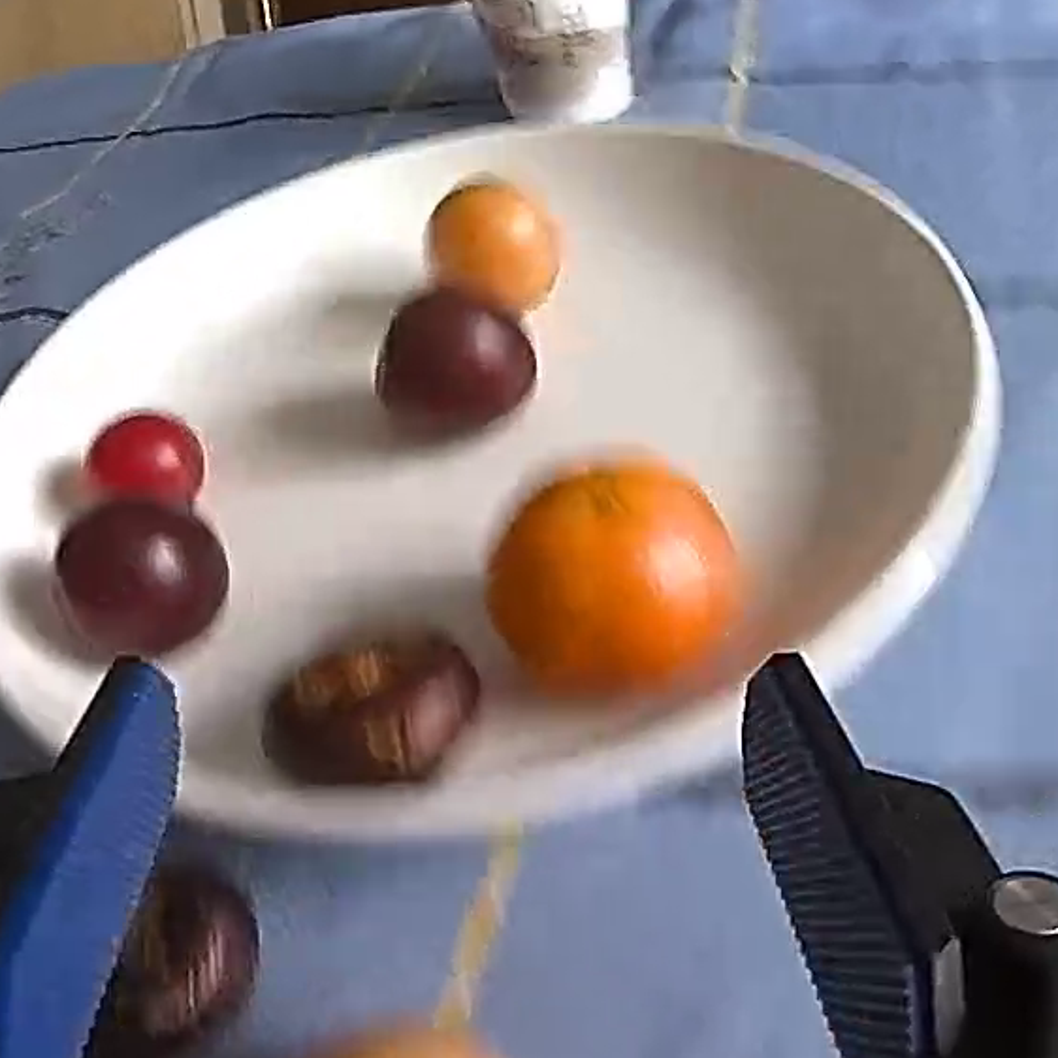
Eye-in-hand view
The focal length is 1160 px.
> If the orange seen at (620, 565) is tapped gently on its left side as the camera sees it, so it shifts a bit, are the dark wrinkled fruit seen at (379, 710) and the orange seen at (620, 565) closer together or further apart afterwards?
further apart
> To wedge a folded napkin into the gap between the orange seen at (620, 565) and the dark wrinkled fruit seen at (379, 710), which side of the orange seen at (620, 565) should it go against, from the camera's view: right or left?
left
